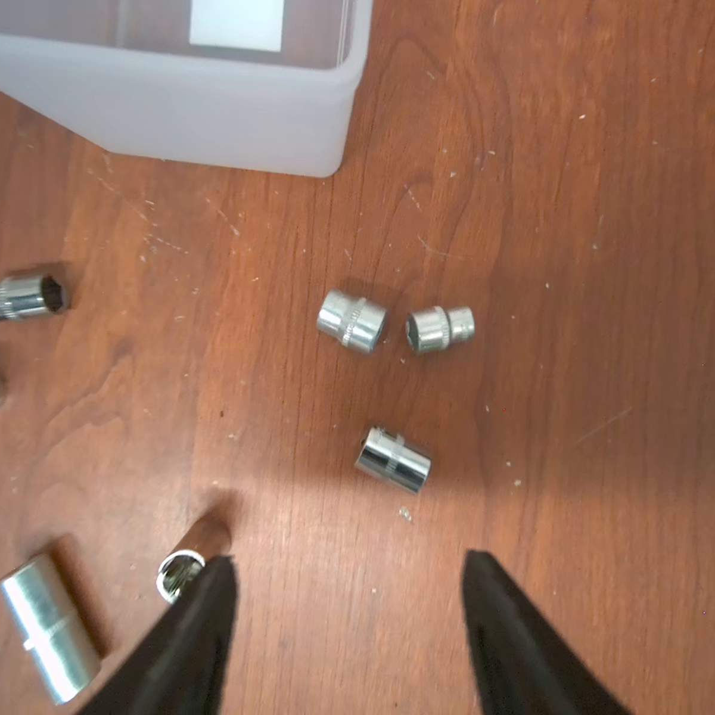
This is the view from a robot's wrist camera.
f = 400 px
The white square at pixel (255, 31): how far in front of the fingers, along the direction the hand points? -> 130 mm
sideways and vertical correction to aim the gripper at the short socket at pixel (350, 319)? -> 2 mm to the left, 33 mm up
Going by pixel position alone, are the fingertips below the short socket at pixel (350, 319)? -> yes
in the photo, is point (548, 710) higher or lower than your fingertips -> lower
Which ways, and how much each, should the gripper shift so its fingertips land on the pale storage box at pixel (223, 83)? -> 30 mm to the left, 98 mm up, 41 mm forward
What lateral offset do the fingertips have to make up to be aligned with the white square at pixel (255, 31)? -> 40 mm to the left
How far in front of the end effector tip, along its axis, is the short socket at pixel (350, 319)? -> 71 mm
